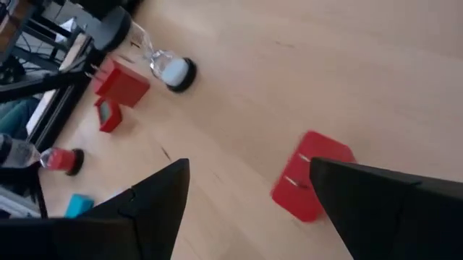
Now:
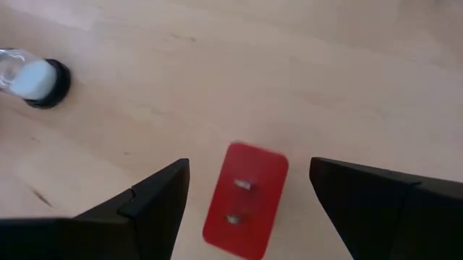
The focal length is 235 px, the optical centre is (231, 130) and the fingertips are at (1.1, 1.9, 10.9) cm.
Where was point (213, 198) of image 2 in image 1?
[284, 170]
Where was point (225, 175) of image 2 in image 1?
[296, 152]
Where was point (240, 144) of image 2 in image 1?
[314, 132]
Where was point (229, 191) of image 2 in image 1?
[298, 165]
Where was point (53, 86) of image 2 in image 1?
[185, 77]
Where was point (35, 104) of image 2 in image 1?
[171, 89]
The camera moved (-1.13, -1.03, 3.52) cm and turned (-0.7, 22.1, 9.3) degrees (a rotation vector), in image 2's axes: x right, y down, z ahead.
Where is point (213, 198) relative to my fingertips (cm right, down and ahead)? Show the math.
Same point in image 1: (284, 170)
Lens distortion: small
With the camera's turn undone = (284, 170) rotated by (0.7, -22.1, -9.3) degrees = (198, 165)
Disparity in y = 165 − 198 = -33 px
Pixels from centre = 165 − 130 = 35 px
Depth = (focal length × move down − pixels from centre × move ahead) ÷ disparity = (235 × (-1.03) − 35 × 3.52) ÷ (-33) = (-242.05 − 123.2) ÷ (-33) = -365.25 ÷ (-33) = 11.1 cm
Right of the camera = (x − centre x) × depth ÷ focal length = (213 − 231) × 11.1 ÷ 235 = -0.9 cm
Down from the camera = (y − centre y) × depth ÷ focal length = (198 − 130) × 11.1 ÷ 235 = 3.2 cm
Offset = (right, down, depth) − fingertips = (-0.9, 3.2, 11.1) − (1.1, 1.9, 10.9) = (-2.0, 1.3, 0.2) cm
Between the fingers? maybe
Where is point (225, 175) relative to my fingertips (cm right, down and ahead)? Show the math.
Same point in image 1: (296, 152)
Lens distortion: small
With the camera's turn undone = (296, 152) rotated by (0.7, -22.1, -9.3) degrees = (206, 145)
Disparity in y = 145 − 175 = -30 px
Pixels from centre = 145 − 130 = 15 px
Depth = (focal length × move down − pixels from centre × move ahead) ÷ disparity = (235 × (-1.03) − 15 × 3.52) ÷ (-30) = (-242.05 − 52.8) ÷ (-30) = -294.85 ÷ (-30) = 9.8 cm
Right of the camera = (x − centre x) × depth ÷ focal length = (225 − 231) × 9.8 ÷ 235 = -0.3 cm
Down from the camera = (y − centre y) × depth ÷ focal length = (175 − 130) × 9.8 ÷ 235 = 1.9 cm
Offset = (right, down, depth) − fingertips = (-0.3, 1.9, 9.8) − (1.1, 1.9, 10.9) = (-1.4, 0.0, -1.1) cm
Between the fingers? yes
